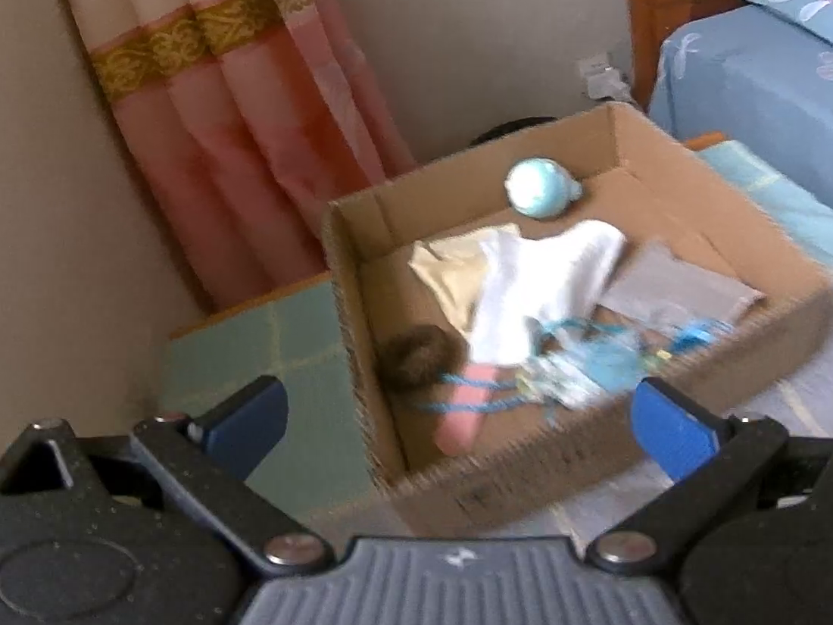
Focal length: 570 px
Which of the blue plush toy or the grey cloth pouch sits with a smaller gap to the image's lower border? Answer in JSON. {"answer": "the grey cloth pouch"}
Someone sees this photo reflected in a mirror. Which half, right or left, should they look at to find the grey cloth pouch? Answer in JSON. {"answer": "left"}
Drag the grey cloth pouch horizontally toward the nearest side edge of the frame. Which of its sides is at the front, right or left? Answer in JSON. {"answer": "right"}
